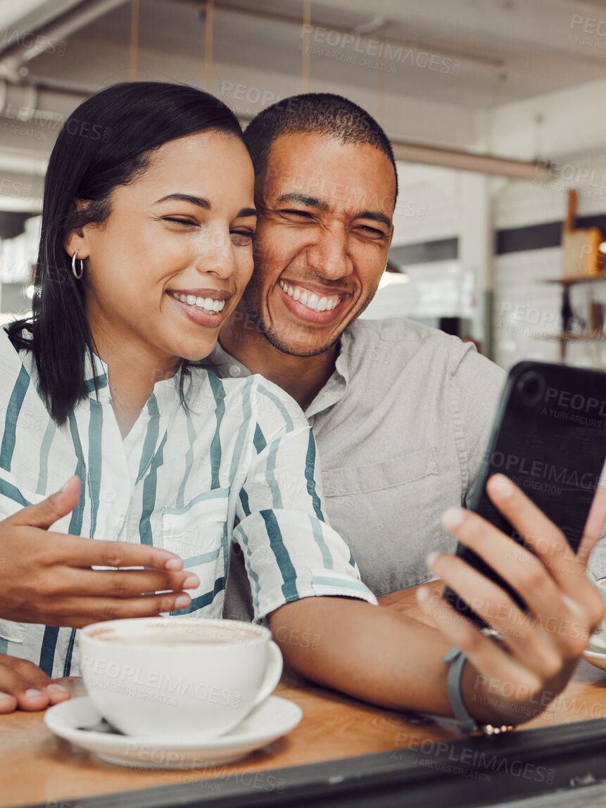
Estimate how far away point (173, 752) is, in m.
0.65
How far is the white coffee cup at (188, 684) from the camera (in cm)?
65.4
